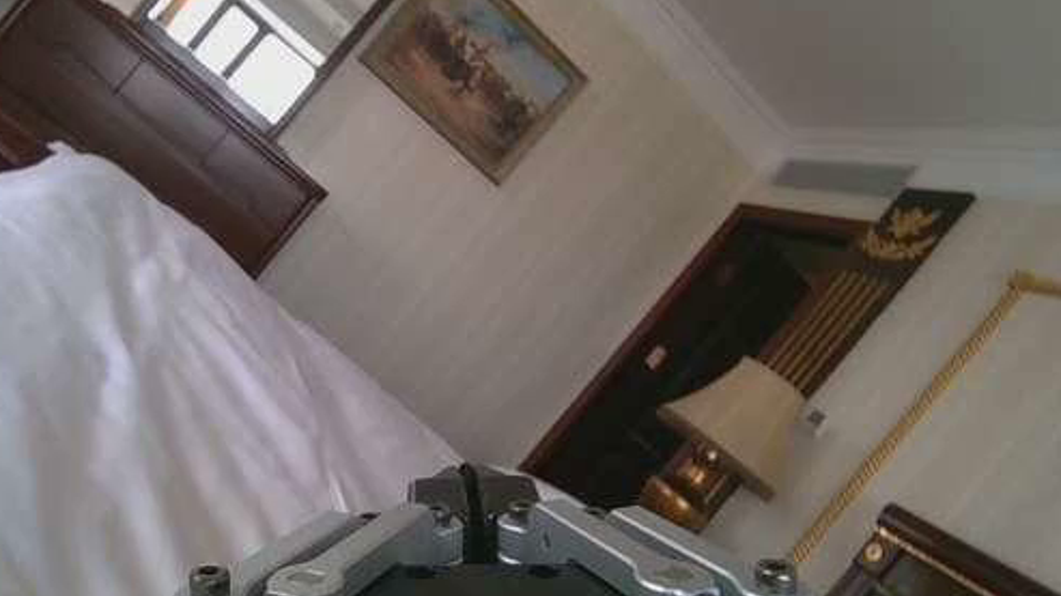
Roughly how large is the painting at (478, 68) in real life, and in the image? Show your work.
Actual size ≈ 79.3 cm
Opposite edges: (408, 3), (545, 130)
Size in the image = √((545 − 408)² + (130 − 3)²) = 187 px
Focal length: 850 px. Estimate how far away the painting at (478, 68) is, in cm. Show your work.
Distance from the camera = focal length × actual size / size in the image = 850 × 79.3 / 187 = 360.5 cm
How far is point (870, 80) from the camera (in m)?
3.193
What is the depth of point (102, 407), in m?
0.503
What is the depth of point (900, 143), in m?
3.326
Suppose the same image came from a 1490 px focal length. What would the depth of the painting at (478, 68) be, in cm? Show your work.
Distance from the camera = focal length × actual size / size in the image = 1490 × 79.3 / 187 = 631.9 cm
